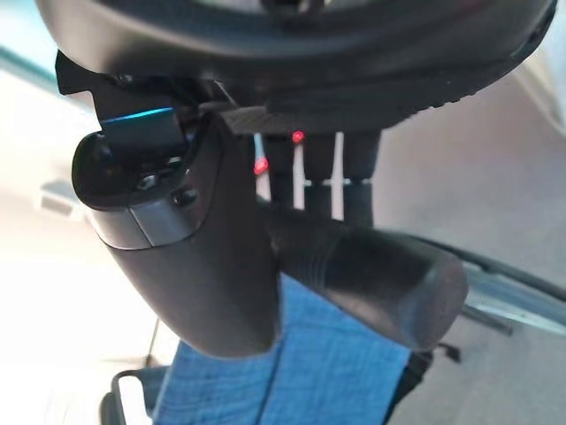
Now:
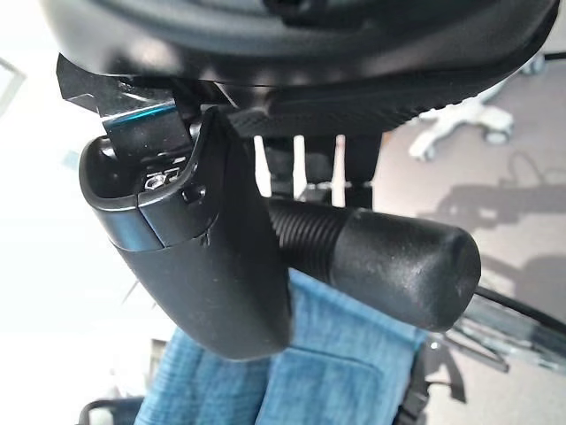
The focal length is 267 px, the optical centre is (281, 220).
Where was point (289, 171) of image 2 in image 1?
moved
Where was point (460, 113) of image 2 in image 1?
hidden
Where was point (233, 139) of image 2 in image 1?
on the gripper
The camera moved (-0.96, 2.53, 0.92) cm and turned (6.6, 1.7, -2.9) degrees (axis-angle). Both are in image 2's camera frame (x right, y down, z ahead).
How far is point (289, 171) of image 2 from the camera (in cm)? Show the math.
Match in image 1: it moved, so can't triangulate
Depth by eye ≈ 13.4 cm
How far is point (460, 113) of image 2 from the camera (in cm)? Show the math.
Match in image 1: hidden, so can't triangulate
Depth by eye ≈ 88.2 cm
